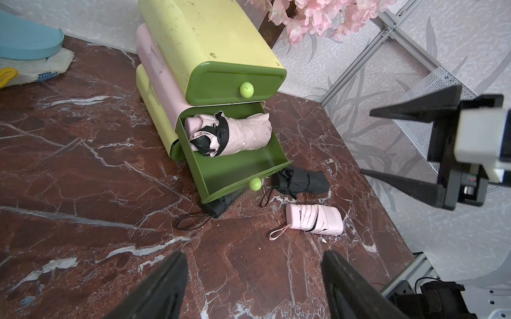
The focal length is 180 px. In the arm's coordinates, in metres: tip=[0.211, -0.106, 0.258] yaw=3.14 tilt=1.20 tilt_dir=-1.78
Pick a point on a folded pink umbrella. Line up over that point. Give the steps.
Folded pink umbrella: at (234, 135)
Spot straight below the gripper: (175, 294)
Error right in the image: about 0.025 m
Error up in the image: about 0.207 m
Image right, in the arm's axes = (cos(yaw), sin(yaw)) = (cos(3.14), sin(3.14)) = (-1.000, 0.002)
Image up, in the arm's axes = (-sin(yaw), cos(yaw)) = (-0.002, -1.000)
Move = error right * image right + error up * image up = 0.025 * (-1.000, 0.002) + 0.207 * (-0.002, -1.000) = (-0.025, -0.207) m
Target = tip + move = (0.211, -0.106) + (-0.025, -0.207) = (0.186, -0.313) m
Length of the move = sqrt((-0.025)^2 + (-0.207)^2) = 0.209 m
Lined up before moving (within 0.02 m)? 0.209 >= 0.02, so no
